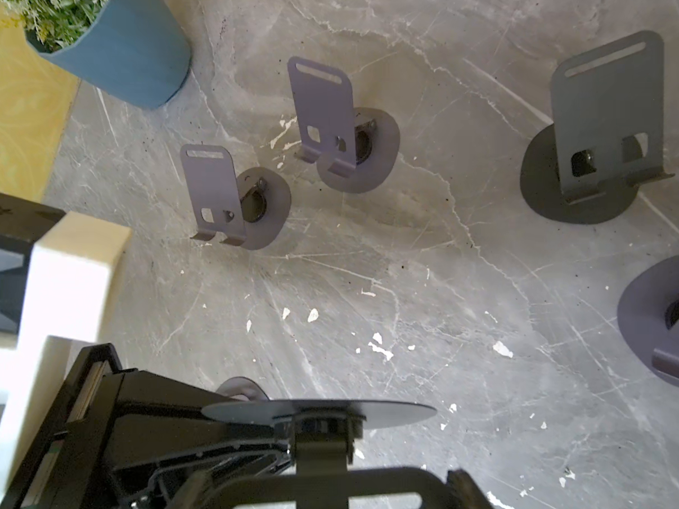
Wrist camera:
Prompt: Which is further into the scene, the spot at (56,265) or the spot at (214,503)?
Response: spot at (56,265)

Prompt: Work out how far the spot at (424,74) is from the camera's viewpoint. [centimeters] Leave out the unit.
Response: 38

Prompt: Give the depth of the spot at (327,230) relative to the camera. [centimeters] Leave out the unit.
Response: 38

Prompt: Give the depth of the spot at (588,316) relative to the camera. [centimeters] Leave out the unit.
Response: 30

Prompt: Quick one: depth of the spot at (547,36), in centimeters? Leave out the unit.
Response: 35

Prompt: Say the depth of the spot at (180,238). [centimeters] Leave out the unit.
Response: 44

